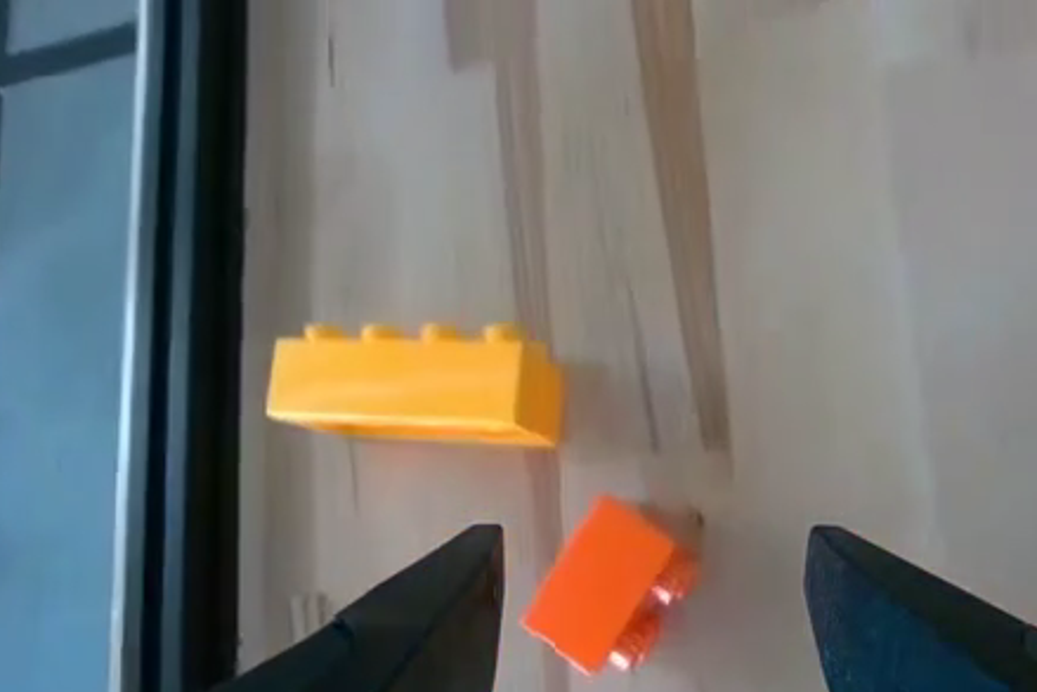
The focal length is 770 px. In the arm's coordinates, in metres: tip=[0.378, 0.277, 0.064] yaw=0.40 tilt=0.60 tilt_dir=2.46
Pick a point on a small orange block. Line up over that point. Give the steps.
Small orange block: at (605, 586)
Where the gripper would land: (740, 567)
Gap right in the image: about -0.022 m
Gap up in the image: about -0.004 m
Image right, in the arm's axes = (cos(yaw), sin(yaw)) = (cos(0.40), sin(0.40)) = (0.921, 0.389)
Image up, in the arm's axes = (-sin(yaw), cos(yaw)) = (-0.389, 0.921)
Move = gap right * image right + gap up * image up = -0.022 * (0.921, 0.389) + (-0.004) * (-0.389, 0.921) = (-0.019, -0.012) m
Goal = tip + move = (0.378, 0.277) + (-0.019, -0.012) = (0.359, 0.265) m
Distance to move = sqrt((-0.019)^2 + (-0.012)^2) = 0.022 m
Lined up before moving (within 0.02 m)? 0.022 >= 0.02, so no
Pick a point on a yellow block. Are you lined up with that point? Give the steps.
Yellow block: at (412, 388)
Where the gripper would land: (740, 567)
Gap right in the image: about -0.068 m
Gap up in the image: about 0.041 m
Image right, in the arm's axes = (cos(yaw), sin(yaw)) = (cos(0.40), sin(0.40)) = (0.921, 0.389)
Image up, in the arm's axes = (-sin(yaw), cos(yaw)) = (-0.389, 0.921)
Move = gap right * image right + gap up * image up = -0.068 * (0.921, 0.389) + 0.041 * (-0.389, 0.921) = (-0.079, 0.011) m
Goal = tip + move = (0.378, 0.277) + (-0.079, 0.011) = (0.299, 0.288) m
Distance to move = sqrt((-0.079)^2 + 0.011^2) = 0.080 m
Lined up (within 0.02 m)? 0.080 >= 0.02, so no
